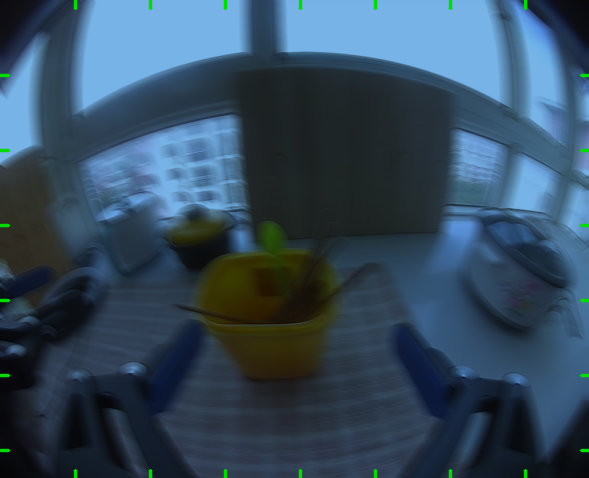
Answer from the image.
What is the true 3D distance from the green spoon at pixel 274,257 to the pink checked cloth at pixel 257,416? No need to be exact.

0.20 m.

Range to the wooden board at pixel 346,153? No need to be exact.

0.46 m.

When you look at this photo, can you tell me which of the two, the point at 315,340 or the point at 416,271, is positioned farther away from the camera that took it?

The point at 416,271.

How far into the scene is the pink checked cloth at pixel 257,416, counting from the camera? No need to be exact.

0.23 m.

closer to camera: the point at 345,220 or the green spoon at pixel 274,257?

The green spoon at pixel 274,257.

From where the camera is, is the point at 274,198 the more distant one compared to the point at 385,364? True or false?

True.

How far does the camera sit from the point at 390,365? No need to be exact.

0.28 m.

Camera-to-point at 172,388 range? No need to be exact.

0.07 m.

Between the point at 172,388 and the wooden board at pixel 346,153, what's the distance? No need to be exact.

0.51 m.

